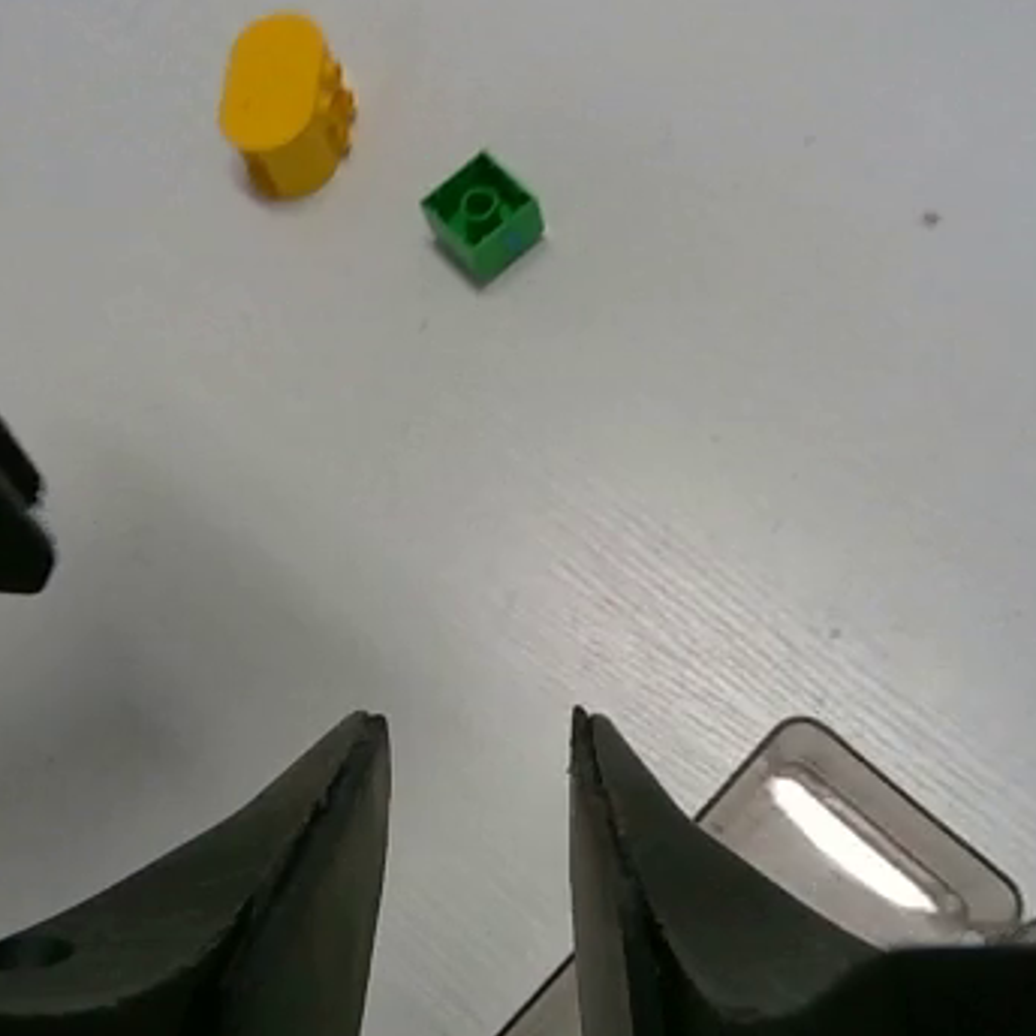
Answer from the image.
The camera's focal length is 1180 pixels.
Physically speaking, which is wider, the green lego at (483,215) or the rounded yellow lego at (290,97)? rounded yellow lego
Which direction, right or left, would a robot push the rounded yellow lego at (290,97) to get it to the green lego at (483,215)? right
